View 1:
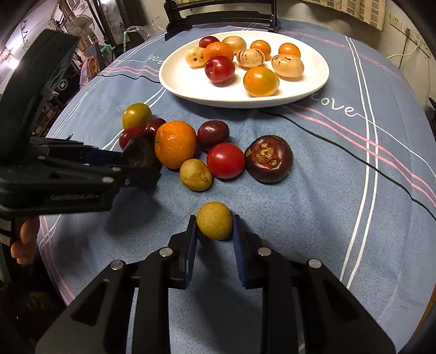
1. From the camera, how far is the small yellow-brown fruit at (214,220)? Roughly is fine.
11 cm
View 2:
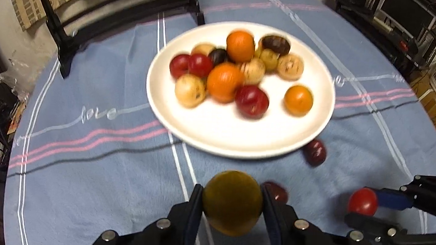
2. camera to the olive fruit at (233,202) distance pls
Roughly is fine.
10 cm
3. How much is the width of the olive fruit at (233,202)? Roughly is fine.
3 cm
